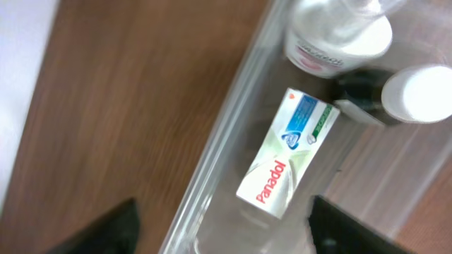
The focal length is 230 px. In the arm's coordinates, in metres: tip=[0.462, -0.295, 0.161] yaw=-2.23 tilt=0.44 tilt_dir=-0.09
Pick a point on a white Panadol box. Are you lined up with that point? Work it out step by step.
White Panadol box: pixel (305, 118)
Going straight down, the gripper lands at: (258, 151)
Gap right in the image ≈ 0.043 m
Gap up in the image ≈ 0.032 m
Image right, in the arm's axes = (cos(yaw), sin(yaw)) = (cos(-2.23), sin(-2.23)) = (-0.612, -0.790)
Image up, in the arm's axes = (-sin(yaw), cos(yaw)) = (0.790, -0.612)
Move = gap right × image right + gap up × image up = 0.043 × (-0.612, -0.790) + 0.032 × (0.790, -0.612) = (-0.001, -0.054) m
Goal = tip + move = (0.462, -0.295) + (-0.001, -0.054) = (0.461, -0.349) m
Distance to move = √((-0.001)² + (-0.054)²) = 0.054 m
Lined up (within 0.02 m)? 0.054 ≥ 0.02, so no
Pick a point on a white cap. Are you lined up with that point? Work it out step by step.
White cap: pixel (417, 94)
Going straight down, the gripper lands at: (258, 151)
Gap right in the image ≈ 0.090 m
Gap up in the image ≈ 0.050 m
Image right, in the arm's axes = (cos(yaw), sin(yaw)) = (cos(-2.23), sin(-2.23)) = (-0.612, -0.790)
Image up, in the arm's axes = (-sin(yaw), cos(yaw)) = (0.790, -0.612)
Move = gap right × image right + gap up × image up = 0.090 × (-0.612, -0.790) + 0.050 × (0.790, -0.612) = (-0.016, -0.102) m
Goal = tip + move = (0.462, -0.295) + (-0.016, -0.102) = (0.446, -0.397) m
Distance to move = √((-0.016)² + (-0.102)²) = 0.103 m
Lined up (within 0.02 m)? 0.103 ≥ 0.02, so no
